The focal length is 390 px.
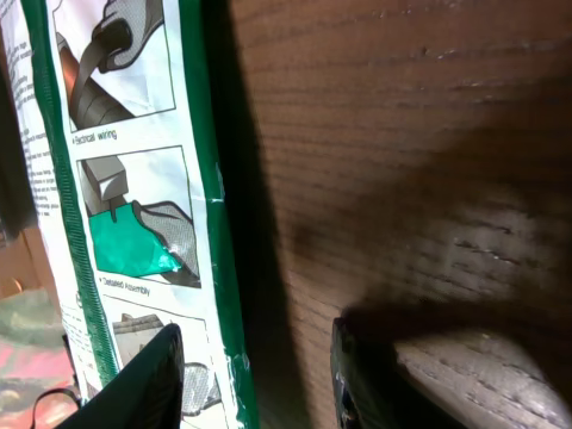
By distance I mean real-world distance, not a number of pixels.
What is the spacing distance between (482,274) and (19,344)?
1107mm

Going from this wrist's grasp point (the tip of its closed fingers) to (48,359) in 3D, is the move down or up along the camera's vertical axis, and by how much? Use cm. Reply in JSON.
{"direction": "down", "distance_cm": 33.8}

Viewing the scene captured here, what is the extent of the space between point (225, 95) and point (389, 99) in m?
0.050

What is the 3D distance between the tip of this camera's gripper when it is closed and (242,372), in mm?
18

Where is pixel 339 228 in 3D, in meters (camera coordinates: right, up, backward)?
(0.011, -0.003, -0.087)

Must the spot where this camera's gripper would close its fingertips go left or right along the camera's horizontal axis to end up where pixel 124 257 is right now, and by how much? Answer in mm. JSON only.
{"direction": "left", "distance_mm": 42}

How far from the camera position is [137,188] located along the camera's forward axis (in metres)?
0.107

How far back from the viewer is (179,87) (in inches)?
3.68

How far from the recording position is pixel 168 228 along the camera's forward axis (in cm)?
10.3

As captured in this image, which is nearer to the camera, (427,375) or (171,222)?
(427,375)

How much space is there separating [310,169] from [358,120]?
0.057 ft

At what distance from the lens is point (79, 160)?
121 mm

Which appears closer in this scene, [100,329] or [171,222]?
[171,222]

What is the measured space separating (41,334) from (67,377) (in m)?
0.156

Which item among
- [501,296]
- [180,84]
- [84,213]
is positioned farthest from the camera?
[84,213]

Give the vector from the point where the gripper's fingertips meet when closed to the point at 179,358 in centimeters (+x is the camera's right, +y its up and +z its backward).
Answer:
(-1.7, -0.1, 0.3)

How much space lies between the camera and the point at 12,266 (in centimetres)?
81.0

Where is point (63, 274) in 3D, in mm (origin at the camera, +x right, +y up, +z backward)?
(-95, -26, -157)

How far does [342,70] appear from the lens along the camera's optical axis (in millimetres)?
73

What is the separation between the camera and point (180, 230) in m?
0.102

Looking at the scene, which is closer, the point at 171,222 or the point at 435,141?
the point at 435,141

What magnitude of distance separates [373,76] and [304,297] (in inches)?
2.29

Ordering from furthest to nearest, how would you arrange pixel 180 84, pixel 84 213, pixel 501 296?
pixel 84 213 > pixel 180 84 > pixel 501 296

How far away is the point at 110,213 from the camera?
0.117 m

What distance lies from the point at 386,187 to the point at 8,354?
1.106 metres

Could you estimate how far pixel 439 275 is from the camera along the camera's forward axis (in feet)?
0.234

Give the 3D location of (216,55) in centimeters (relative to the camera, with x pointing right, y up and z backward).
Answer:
(-1.9, 4.2, -10.0)
